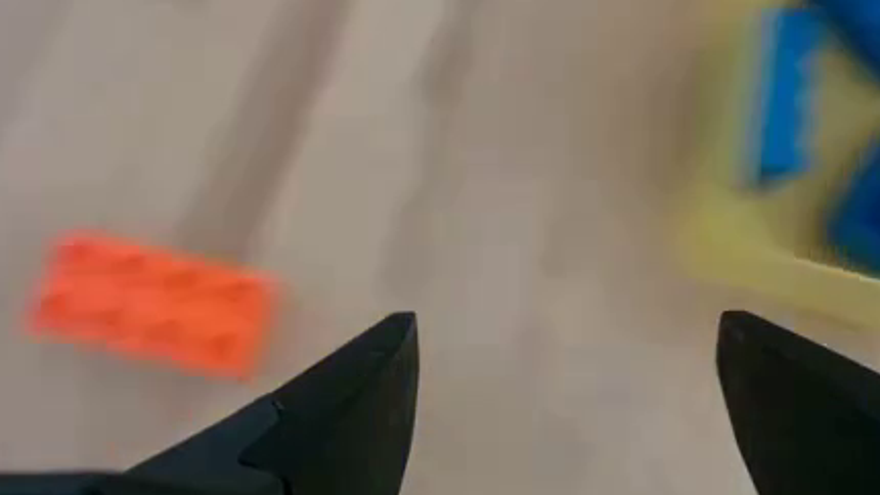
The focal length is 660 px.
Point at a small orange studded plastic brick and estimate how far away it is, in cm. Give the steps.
Position in the image: (156, 303)
Edge pixels: (141, 356), (166, 253)
Span in the image = √((166 - 141)² + (356 - 253)²) = 106 px
Actual span ≈ 3.1 cm
Depth = focal length × actual span / span in the image = 660 × 3.1 / 106 = 19.3 cm
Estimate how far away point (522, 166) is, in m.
0.245
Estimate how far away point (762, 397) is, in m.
0.090
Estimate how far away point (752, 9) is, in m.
0.278
